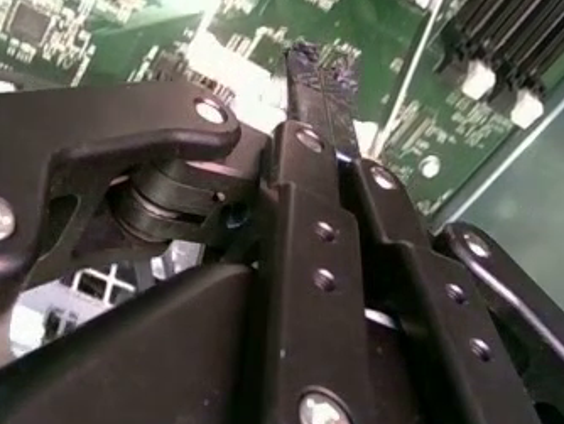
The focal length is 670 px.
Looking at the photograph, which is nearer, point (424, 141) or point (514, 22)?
point (514, 22)

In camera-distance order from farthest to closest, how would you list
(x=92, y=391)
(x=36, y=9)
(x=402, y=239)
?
(x=36, y=9), (x=402, y=239), (x=92, y=391)

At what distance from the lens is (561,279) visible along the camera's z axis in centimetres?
19.8

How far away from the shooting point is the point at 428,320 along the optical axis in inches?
3.54

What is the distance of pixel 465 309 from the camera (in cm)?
9.4

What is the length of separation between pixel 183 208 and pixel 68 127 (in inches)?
1.06

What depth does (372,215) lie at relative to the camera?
114mm

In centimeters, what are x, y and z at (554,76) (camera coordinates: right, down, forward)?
(9.1, -4.5, 22.4)

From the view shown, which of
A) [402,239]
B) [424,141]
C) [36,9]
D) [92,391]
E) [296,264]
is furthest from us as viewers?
[424,141]

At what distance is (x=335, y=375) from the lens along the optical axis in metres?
0.070

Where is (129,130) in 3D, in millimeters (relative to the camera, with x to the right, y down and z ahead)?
(-22, -12, 97)

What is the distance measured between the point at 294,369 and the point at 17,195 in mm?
36

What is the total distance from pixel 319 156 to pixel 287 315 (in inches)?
1.98

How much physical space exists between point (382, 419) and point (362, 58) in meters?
0.161

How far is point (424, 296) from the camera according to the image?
93 millimetres

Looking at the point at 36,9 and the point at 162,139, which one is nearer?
the point at 162,139

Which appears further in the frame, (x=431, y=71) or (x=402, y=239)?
(x=431, y=71)

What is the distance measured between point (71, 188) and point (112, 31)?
134 mm

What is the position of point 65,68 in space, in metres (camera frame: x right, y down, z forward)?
(-0.073, -0.048, 0.218)

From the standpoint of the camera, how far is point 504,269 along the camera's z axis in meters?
0.119

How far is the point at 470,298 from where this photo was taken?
0.323 feet

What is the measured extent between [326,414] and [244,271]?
0.092ft

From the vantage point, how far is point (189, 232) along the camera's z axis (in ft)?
0.374
